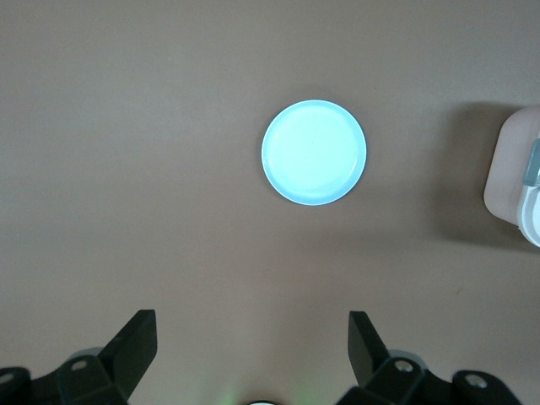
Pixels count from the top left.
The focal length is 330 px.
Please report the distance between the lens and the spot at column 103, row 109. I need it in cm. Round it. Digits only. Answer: 60
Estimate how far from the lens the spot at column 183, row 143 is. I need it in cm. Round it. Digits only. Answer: 61
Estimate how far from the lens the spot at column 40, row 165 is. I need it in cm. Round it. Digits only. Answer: 62
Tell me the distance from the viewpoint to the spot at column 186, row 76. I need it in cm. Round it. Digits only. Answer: 59
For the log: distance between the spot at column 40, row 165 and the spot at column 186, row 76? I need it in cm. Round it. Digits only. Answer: 33
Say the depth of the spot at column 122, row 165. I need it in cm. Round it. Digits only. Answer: 62
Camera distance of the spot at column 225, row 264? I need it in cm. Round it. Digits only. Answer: 65
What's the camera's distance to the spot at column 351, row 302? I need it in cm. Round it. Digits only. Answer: 65
